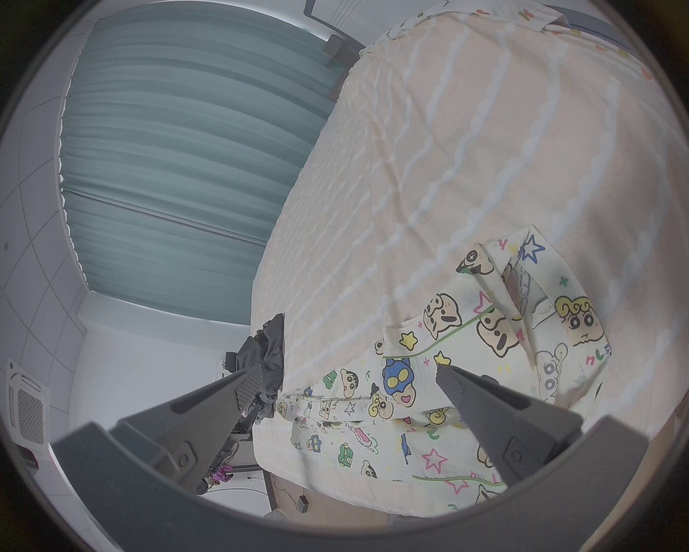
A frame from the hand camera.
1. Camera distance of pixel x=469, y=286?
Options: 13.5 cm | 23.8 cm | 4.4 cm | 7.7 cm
13.5 cm
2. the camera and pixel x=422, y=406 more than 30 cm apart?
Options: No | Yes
No
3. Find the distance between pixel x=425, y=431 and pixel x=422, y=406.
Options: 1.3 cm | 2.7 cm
2.7 cm
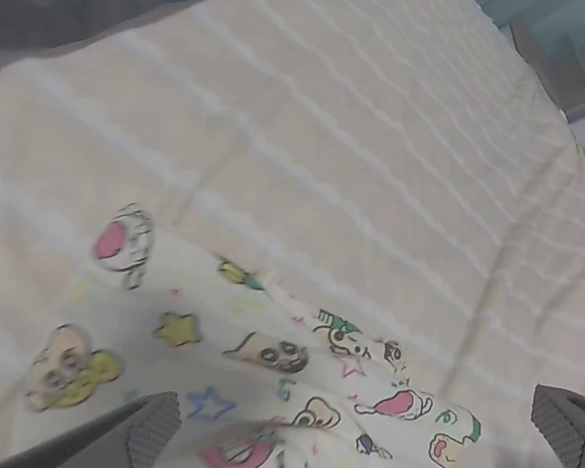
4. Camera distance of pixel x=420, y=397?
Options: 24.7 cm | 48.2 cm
24.7 cm
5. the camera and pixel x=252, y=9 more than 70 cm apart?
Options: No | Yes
No
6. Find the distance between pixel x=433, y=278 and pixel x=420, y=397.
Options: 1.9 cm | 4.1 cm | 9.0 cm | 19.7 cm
19.7 cm
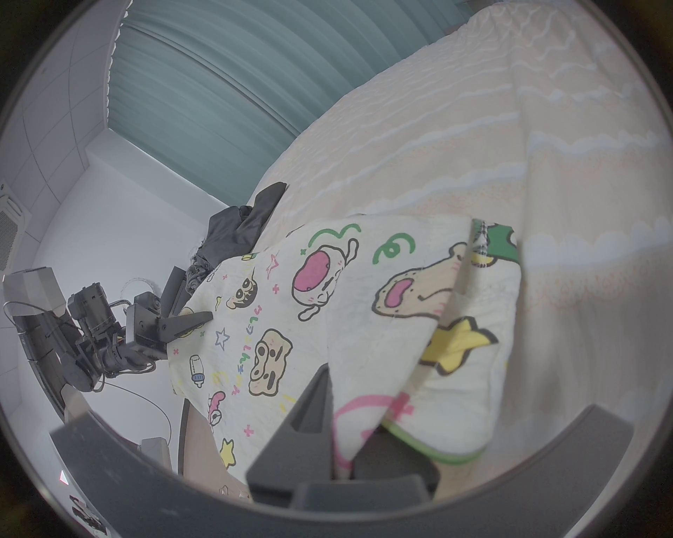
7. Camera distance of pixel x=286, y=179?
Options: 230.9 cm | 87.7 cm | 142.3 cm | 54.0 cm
54.0 cm
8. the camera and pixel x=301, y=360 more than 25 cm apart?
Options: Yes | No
No
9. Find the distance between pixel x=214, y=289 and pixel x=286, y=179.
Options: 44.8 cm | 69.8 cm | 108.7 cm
44.8 cm
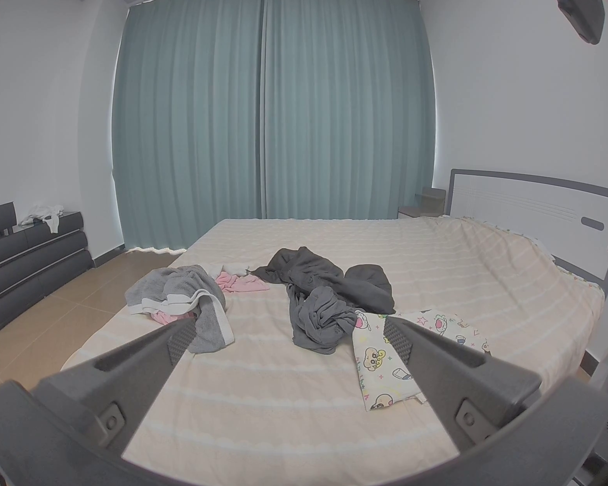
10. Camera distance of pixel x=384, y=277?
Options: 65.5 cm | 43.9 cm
65.5 cm
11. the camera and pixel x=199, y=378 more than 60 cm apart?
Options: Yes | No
No
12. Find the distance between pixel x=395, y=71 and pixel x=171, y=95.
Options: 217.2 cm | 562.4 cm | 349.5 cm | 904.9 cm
217.2 cm
